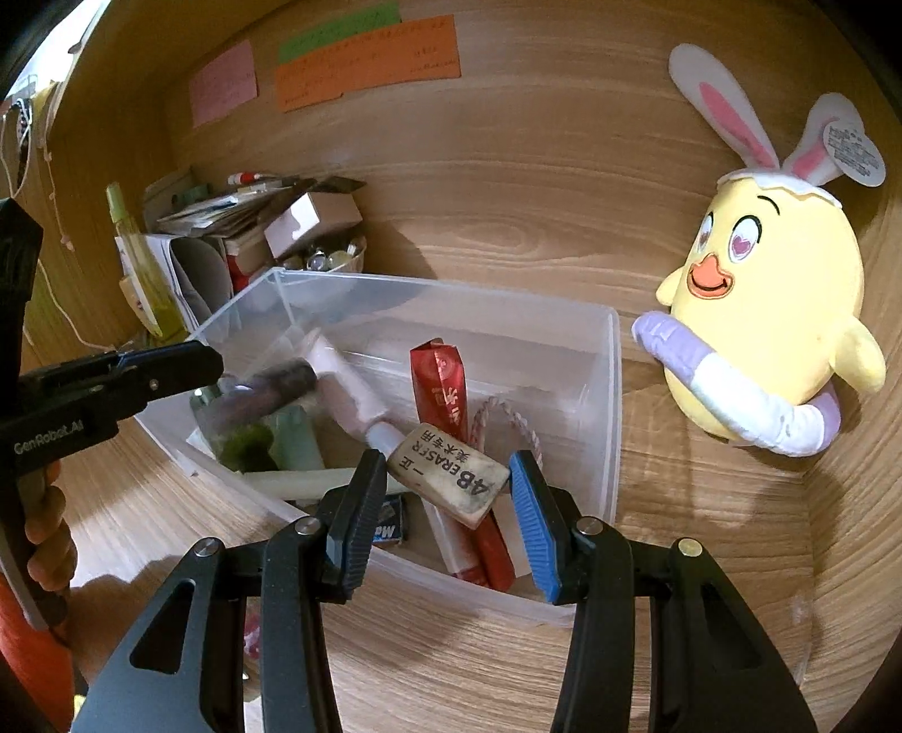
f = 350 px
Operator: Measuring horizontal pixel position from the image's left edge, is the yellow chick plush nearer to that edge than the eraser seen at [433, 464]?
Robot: no
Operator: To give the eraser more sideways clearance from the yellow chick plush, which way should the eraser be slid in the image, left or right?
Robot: left
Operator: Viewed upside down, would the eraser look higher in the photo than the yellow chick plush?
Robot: yes
